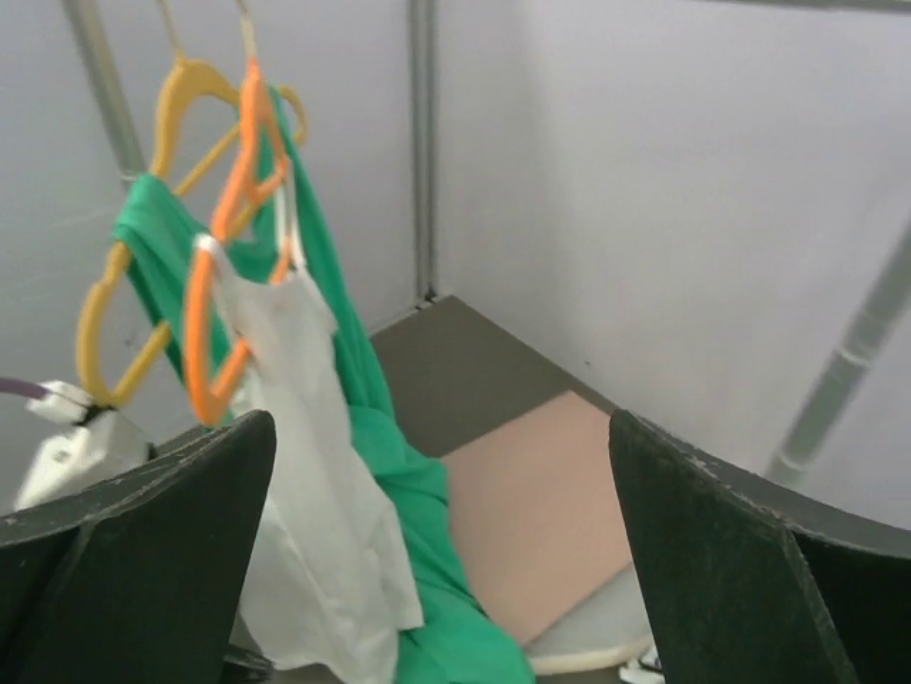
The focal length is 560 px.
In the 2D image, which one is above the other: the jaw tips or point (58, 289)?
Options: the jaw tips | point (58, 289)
point (58, 289)
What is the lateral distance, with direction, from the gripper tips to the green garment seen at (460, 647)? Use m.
0.008 m to the right
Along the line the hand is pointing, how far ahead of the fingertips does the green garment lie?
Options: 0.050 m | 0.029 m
0.029 m
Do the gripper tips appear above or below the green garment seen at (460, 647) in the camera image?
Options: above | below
above
